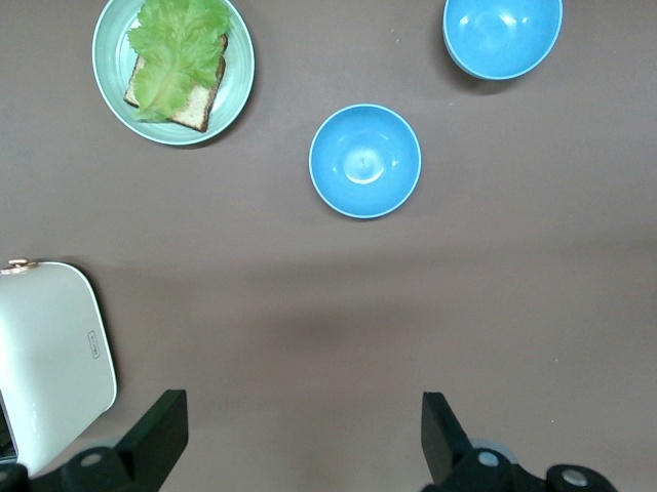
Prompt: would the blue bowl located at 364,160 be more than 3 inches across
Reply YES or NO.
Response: YES

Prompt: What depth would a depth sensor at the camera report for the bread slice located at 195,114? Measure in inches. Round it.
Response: approx. 20 inches

